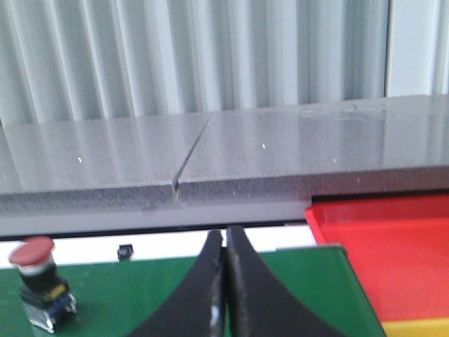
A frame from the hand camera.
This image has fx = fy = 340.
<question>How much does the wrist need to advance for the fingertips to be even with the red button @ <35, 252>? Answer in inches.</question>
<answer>5.9</answer>
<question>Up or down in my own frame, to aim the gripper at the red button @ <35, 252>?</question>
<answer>down</answer>
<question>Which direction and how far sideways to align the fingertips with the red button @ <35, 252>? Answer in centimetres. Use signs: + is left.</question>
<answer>16.2</answer>
